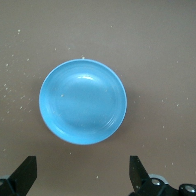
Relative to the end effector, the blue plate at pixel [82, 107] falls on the left.
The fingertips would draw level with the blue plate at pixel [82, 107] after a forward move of 21.8 centimeters.
